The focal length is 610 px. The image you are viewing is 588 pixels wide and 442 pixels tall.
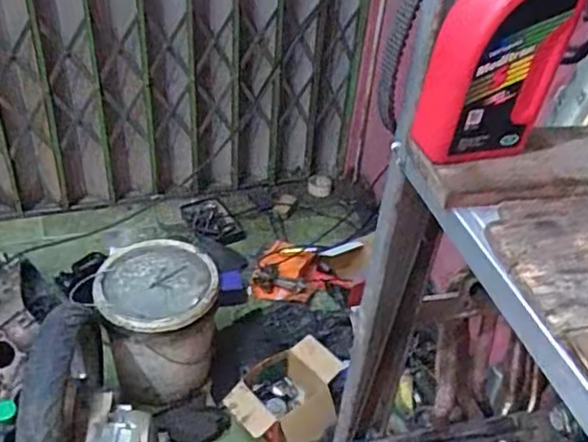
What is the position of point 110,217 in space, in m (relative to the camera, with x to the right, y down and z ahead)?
(-0.610, -0.010, 2.038)

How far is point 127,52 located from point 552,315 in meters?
1.968

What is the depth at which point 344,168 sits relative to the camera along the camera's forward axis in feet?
7.572

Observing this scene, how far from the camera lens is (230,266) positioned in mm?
2046

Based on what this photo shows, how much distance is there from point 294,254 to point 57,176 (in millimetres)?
942

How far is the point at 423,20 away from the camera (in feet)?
1.925

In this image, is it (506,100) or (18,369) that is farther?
(18,369)

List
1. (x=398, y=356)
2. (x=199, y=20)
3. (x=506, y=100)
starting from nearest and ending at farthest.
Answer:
(x=506, y=100)
(x=398, y=356)
(x=199, y=20)

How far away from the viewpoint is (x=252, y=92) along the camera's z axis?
75.58 inches

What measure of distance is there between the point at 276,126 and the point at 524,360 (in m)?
1.294

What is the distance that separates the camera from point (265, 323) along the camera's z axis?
5.721ft

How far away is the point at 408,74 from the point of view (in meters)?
0.627

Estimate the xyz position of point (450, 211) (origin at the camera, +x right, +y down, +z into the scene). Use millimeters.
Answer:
(145, -9, 571)

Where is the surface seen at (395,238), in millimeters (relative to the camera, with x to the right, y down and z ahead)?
(120, 21, 727)

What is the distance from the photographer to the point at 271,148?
222.2 centimetres

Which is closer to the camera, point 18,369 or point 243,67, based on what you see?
point 18,369

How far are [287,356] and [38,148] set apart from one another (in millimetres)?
1185

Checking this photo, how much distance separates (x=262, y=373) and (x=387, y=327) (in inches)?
31.37

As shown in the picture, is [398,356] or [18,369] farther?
[18,369]

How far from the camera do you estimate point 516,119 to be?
1.880 feet

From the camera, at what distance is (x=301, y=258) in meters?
1.944

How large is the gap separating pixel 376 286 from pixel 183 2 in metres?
1.175

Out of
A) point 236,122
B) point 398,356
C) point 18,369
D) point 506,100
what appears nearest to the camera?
point 506,100
